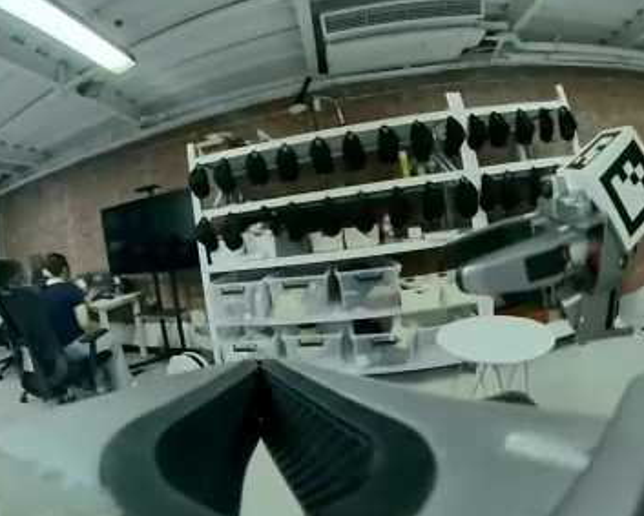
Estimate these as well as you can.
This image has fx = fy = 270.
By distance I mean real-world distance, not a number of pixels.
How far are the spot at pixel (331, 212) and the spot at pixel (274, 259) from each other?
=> 0.51 meters.
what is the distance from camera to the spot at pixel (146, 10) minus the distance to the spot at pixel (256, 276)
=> -1.09 meters.
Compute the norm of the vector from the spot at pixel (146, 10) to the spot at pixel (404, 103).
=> 2.24 meters.
